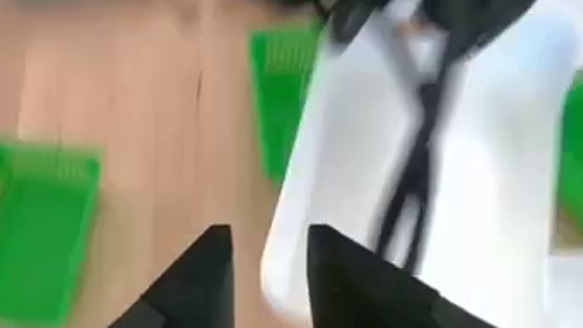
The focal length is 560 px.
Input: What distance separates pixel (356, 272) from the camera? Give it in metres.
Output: 0.09 m
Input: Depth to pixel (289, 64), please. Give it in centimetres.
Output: 58 cm
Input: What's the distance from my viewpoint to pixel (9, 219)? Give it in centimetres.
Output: 50 cm
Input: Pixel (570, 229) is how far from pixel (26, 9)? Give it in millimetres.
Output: 605 mm
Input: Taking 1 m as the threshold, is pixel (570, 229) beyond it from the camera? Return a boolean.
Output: false
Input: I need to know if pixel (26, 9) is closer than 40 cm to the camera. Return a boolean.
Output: false
